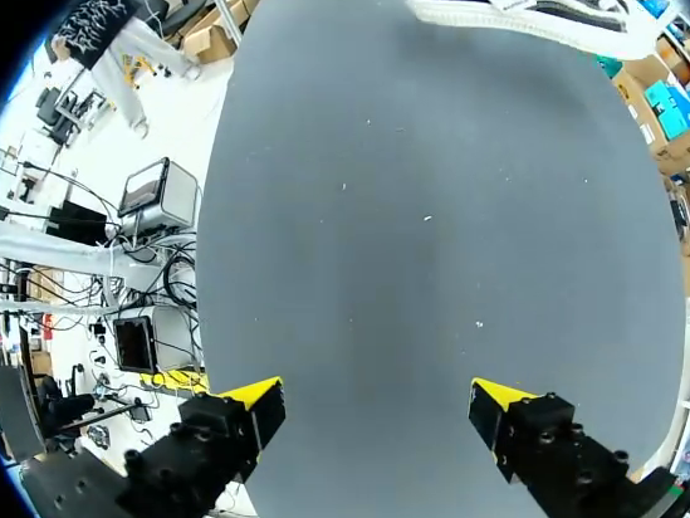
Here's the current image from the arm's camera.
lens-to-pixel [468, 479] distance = 16.2 cm.
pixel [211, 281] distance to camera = 22.4 cm.
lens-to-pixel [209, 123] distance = 127.3 cm.
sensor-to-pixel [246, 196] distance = 23.4 cm.
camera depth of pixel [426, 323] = 19.5 cm.
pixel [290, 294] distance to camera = 21.2 cm.
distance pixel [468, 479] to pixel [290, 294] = 24.0 cm.
